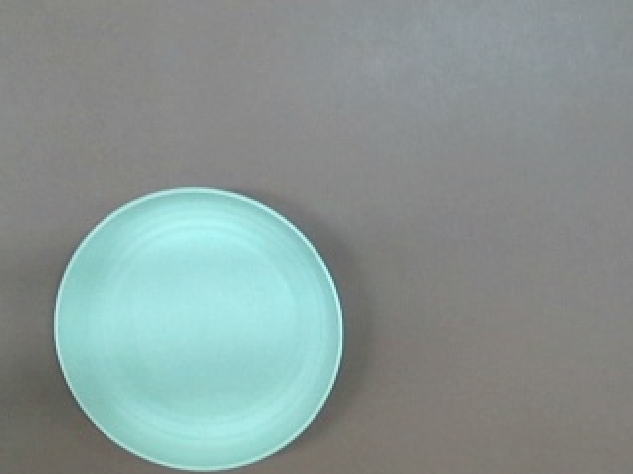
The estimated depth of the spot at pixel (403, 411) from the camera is 25 inches.
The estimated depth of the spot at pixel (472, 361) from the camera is 24 inches.
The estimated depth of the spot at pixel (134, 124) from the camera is 24 inches.
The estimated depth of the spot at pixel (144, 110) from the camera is 24 inches.
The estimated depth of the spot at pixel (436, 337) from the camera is 24 inches.
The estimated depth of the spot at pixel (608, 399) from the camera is 24 inches.
